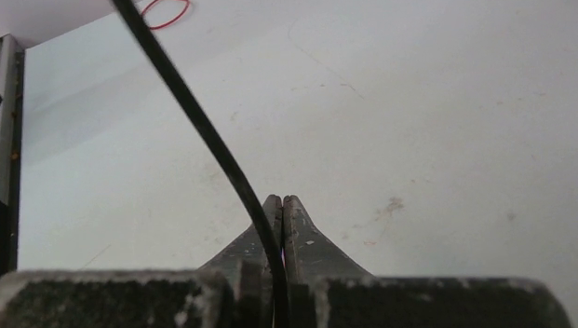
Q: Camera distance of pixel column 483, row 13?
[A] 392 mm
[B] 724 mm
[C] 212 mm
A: A
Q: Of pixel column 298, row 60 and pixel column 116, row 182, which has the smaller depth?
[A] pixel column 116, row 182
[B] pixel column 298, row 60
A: A
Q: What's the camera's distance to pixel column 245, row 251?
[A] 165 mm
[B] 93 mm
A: B
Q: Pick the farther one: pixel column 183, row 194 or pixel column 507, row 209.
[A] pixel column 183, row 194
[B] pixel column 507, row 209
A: A
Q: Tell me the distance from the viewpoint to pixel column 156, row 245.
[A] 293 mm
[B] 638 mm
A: A
